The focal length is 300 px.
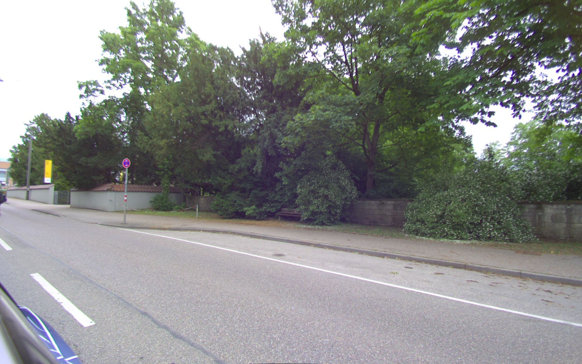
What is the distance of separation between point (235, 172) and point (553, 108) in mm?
15274

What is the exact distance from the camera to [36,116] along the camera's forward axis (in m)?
49.5

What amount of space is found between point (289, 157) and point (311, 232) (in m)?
7.44

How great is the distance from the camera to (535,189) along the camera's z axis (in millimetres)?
11213

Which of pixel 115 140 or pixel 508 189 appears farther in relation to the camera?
pixel 115 140

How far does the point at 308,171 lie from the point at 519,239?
33.2 feet

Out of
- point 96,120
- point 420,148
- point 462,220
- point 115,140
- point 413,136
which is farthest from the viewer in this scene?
point 115,140

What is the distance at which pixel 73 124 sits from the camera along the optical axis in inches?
955

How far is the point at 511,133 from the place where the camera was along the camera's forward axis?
49629mm

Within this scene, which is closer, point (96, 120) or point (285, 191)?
point (285, 191)

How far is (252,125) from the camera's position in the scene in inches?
680

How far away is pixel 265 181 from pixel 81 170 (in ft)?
51.6

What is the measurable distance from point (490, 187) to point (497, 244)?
76.1 inches

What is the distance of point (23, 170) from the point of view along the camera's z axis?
44772 millimetres

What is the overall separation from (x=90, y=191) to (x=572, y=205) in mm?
28380

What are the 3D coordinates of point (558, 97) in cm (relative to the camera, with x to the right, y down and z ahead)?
(1153, -342, 1281)

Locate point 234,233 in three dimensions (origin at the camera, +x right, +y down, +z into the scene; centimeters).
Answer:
(-203, 198, 1171)

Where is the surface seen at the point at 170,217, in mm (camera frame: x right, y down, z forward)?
(-7242, 2182, 18857)

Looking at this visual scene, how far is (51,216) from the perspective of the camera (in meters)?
18.7

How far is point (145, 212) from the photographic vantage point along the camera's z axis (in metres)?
22.3

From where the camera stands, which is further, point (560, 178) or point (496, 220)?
point (560, 178)

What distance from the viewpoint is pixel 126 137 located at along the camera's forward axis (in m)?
26.7

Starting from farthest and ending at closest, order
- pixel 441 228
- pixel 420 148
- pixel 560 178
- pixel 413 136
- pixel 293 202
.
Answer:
pixel 413 136, pixel 420 148, pixel 293 202, pixel 560 178, pixel 441 228
